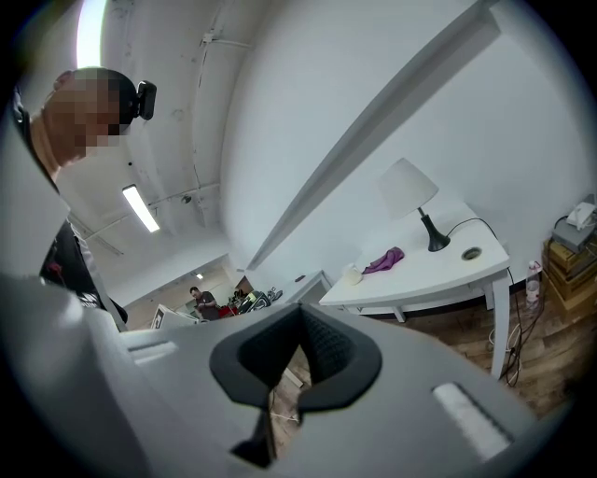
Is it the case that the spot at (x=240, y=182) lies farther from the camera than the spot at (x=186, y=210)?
nope
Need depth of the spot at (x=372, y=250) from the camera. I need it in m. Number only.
0.96
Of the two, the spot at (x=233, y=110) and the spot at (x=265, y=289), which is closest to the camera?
spot at (x=233, y=110)
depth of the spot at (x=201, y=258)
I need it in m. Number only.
3.00
